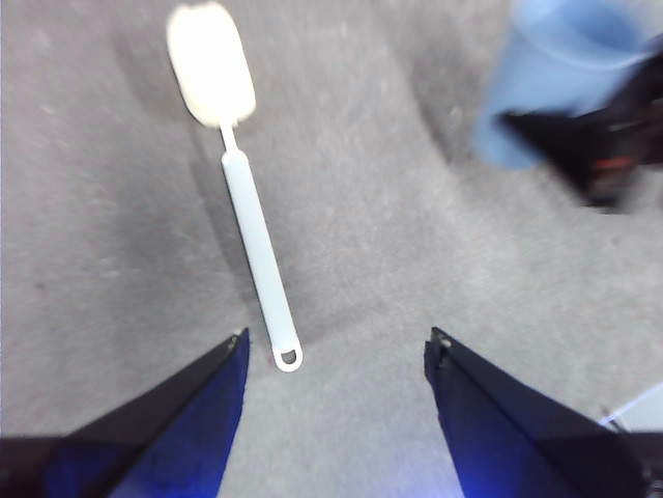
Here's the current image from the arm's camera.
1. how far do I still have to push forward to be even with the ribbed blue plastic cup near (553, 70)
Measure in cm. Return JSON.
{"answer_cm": 17.5}
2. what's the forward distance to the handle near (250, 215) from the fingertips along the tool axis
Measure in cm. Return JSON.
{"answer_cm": 22.0}
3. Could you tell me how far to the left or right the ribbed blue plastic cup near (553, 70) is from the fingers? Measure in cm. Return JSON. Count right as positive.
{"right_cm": 12.3}
